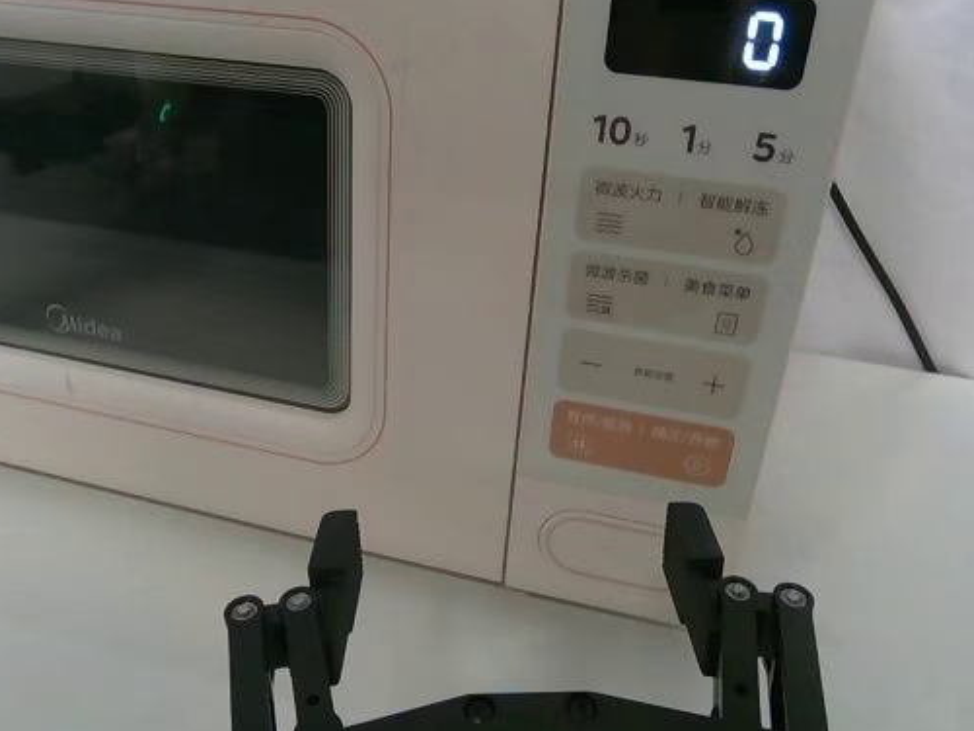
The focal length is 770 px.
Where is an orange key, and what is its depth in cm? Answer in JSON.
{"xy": [643, 439], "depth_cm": 25.7}
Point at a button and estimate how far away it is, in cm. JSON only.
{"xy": [604, 548], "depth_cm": 27.7}
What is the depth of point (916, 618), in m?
0.308
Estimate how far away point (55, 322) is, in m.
0.313
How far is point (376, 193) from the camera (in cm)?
24.8
